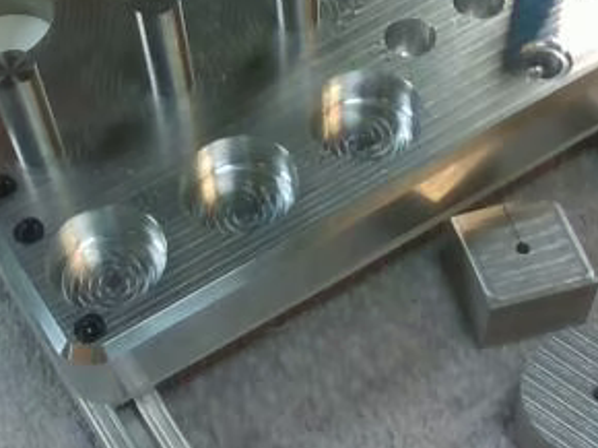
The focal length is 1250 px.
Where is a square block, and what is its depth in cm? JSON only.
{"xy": [526, 277], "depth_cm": 41.1}
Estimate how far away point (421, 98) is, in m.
0.43
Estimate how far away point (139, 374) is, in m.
0.40
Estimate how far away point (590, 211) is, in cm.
45.6
